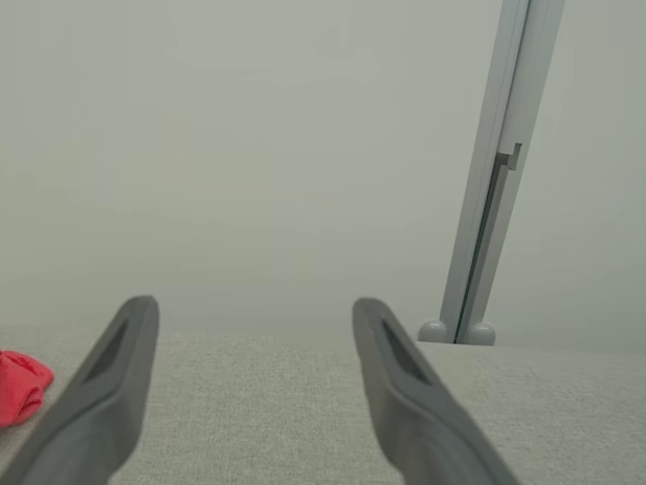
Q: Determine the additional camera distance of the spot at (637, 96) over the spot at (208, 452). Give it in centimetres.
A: 37.2 centimeters
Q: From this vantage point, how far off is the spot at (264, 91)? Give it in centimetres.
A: 63.8 centimeters
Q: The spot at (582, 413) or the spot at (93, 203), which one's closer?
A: The spot at (582, 413)
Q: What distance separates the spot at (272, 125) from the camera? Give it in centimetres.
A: 65.2 centimeters
